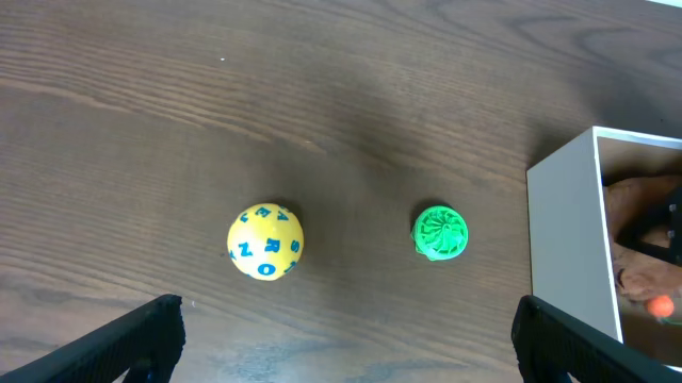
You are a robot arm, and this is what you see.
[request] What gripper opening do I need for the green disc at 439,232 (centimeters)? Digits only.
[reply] 5.1
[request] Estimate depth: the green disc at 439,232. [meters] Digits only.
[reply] 0.326
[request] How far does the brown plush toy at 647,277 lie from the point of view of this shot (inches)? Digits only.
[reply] 11.7
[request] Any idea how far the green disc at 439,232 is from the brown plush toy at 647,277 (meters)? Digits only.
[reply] 0.180
